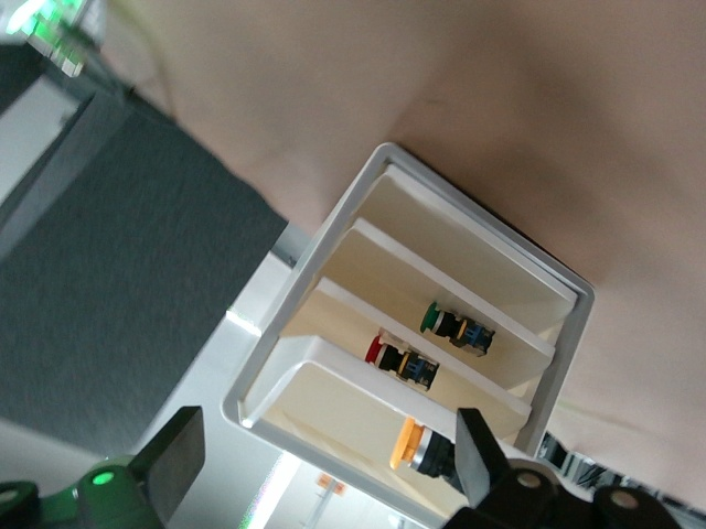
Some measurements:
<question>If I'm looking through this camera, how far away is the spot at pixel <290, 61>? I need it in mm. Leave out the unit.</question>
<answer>395</answer>
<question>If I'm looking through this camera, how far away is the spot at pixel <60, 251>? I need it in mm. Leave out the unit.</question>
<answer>2281</answer>
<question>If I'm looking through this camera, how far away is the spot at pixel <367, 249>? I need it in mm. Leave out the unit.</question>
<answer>439</answer>
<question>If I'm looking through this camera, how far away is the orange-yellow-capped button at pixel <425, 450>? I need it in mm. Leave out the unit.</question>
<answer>278</answer>
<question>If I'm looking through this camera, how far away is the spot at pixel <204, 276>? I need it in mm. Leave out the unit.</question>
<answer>2670</answer>
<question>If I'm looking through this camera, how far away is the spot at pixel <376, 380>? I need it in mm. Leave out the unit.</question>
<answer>212</answer>
